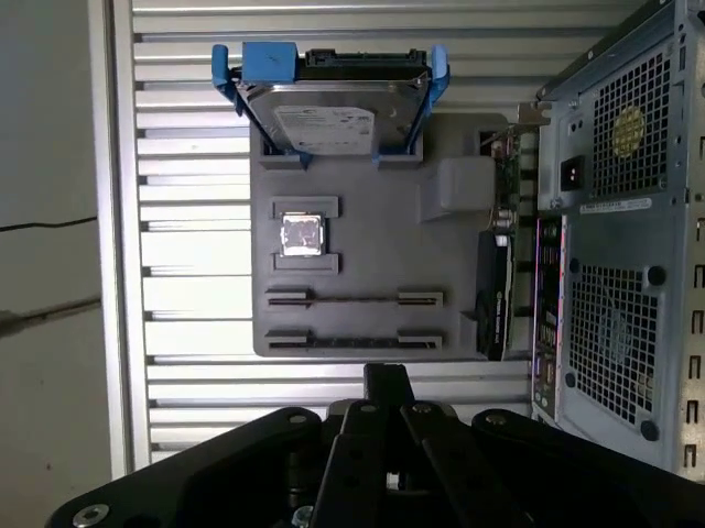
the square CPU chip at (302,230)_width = 35 millimetres
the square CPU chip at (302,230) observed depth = 353 millimetres
